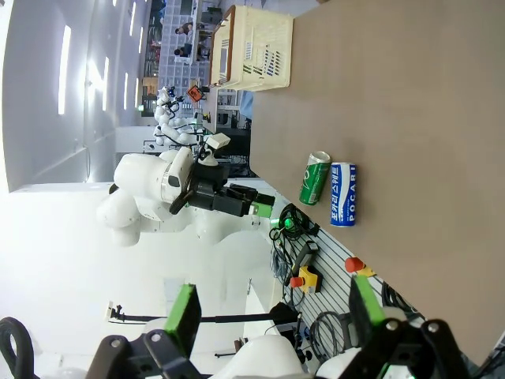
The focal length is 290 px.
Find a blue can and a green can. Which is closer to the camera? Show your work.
Blue can: pixel (342, 171), depth ≈ 56.3 cm
Green can: pixel (319, 161), depth ≈ 65.7 cm
Comparison: 56.3 < 65.7
Answer: blue can
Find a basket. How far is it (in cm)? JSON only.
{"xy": [251, 39], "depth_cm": 78.4}
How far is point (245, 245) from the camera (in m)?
2.116
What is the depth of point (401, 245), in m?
0.457
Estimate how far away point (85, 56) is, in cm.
338.8
